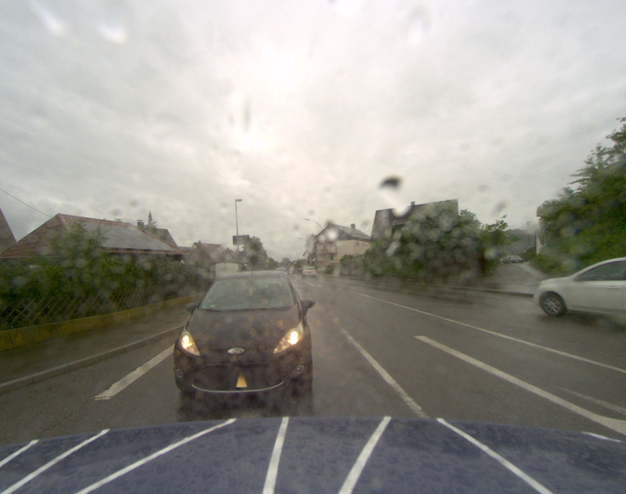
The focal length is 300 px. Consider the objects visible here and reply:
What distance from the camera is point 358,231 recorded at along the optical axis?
80687 millimetres

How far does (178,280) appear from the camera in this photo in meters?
12.1

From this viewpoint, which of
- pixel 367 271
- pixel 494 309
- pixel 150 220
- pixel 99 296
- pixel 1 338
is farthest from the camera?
pixel 150 220

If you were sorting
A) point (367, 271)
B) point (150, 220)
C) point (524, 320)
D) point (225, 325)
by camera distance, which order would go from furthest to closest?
point (150, 220) → point (367, 271) → point (524, 320) → point (225, 325)

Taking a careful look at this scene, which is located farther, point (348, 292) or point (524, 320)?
point (348, 292)

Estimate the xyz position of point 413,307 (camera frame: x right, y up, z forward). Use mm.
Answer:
(3616, -2221, 11216)

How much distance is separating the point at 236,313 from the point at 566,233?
95.7 ft

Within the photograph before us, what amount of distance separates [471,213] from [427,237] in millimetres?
3062

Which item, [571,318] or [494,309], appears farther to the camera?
[494,309]

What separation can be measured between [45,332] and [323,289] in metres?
15.1

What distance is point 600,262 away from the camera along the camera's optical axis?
1480 cm

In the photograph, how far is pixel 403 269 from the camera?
24847 millimetres

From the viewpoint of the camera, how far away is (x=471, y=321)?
8.36 metres

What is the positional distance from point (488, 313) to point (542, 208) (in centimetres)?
2402

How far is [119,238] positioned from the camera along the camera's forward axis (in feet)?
56.5

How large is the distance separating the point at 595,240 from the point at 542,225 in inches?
419

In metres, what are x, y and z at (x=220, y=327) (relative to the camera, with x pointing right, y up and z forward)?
(-1.18, -1.02, 3.64)

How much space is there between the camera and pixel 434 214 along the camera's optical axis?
2188 centimetres

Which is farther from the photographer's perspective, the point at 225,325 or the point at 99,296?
the point at 99,296

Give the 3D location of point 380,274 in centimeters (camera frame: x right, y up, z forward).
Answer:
(618, -265, 2891)

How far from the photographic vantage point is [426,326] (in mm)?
7687

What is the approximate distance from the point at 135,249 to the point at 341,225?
202 ft

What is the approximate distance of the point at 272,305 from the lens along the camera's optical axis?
5.05 meters
